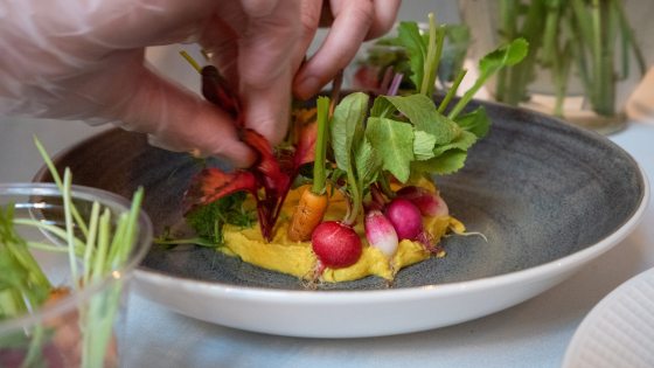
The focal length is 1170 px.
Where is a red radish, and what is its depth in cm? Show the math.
Pixel: (425, 201)
Edge pixels: (399, 189), (449, 213)
Span in pixels = sqrt((449 - 399)^2 + (213 - 189)^2) = 55 px
Actual span: about 2.5 cm
Depth = focal length * actual span / span in pixels = 1170 * 2.5 / 55 = 53.2 cm
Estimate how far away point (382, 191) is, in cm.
53.3
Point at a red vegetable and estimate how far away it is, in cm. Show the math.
Pixel: (255, 176)
Edge pixels: (208, 67), (271, 238)
Span in pixels = sqrt((271 - 208)^2 + (238 - 67)^2) = 182 px
Actual span: about 7.9 cm
Depth = focal length * actual span / span in pixels = 1170 * 7.9 / 182 = 50.8 cm
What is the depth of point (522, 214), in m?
0.552
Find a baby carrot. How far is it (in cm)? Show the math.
Pixel: (318, 188)
Edge pixels: (303, 241), (328, 98)
Span in pixels = sqrt((328 - 303)^2 + (241 - 98)^2) = 145 px
Actual span: about 6.2 cm
Depth = focal length * actual span / span in pixels = 1170 * 6.2 / 145 = 50.0 cm
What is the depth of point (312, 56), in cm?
52.8
